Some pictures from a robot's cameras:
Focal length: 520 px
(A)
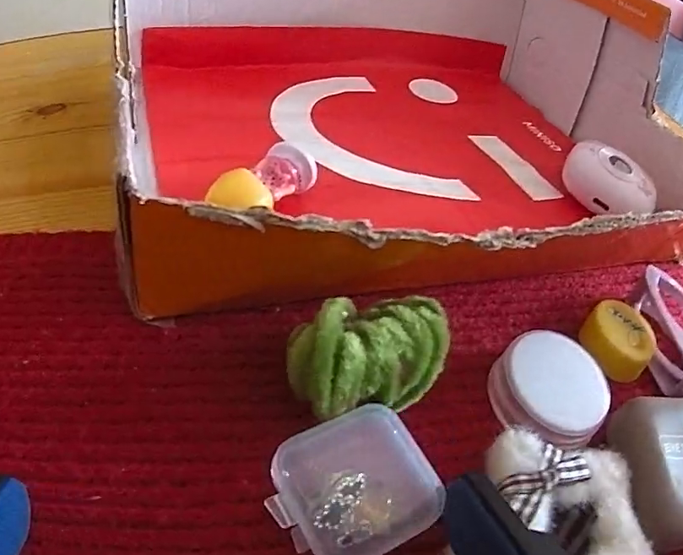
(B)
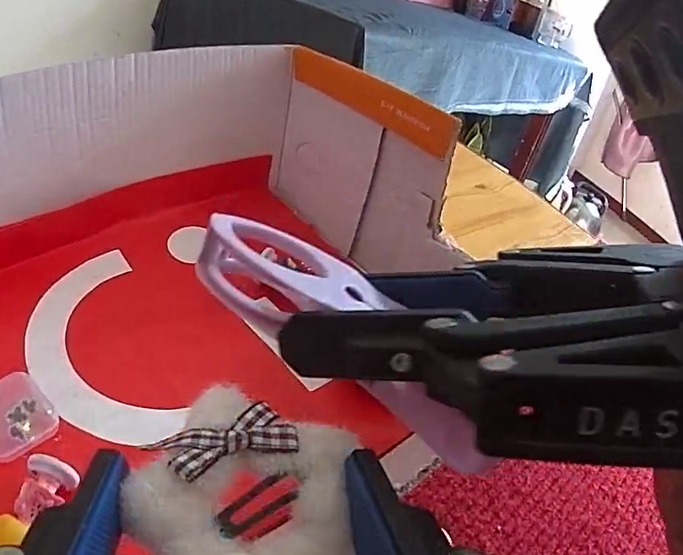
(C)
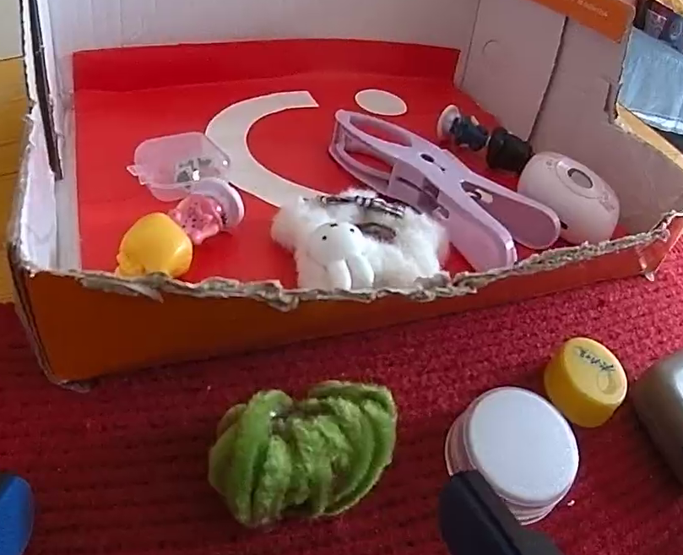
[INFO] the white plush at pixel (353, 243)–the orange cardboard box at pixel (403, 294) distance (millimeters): 34
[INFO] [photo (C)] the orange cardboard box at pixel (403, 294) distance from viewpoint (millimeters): 119
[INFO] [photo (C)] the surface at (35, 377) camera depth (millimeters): 124
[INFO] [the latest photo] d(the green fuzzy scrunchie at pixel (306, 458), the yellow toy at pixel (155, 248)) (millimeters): 78
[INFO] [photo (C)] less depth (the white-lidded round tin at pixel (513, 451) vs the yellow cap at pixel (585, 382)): white-lidded round tin
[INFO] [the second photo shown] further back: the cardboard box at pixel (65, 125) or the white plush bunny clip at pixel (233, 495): cardboard box
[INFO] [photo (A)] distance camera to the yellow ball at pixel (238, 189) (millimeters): 161
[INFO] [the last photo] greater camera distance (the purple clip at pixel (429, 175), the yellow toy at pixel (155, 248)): purple clip
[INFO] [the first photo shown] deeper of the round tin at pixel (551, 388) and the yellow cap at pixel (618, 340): yellow cap
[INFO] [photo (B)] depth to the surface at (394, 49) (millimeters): 839
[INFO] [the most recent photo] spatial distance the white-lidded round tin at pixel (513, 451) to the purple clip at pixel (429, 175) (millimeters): 112
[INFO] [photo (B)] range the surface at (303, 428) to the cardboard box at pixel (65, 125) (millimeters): 204
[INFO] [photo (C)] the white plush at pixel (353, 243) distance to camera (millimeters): 149
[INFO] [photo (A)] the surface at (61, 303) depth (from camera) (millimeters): 140
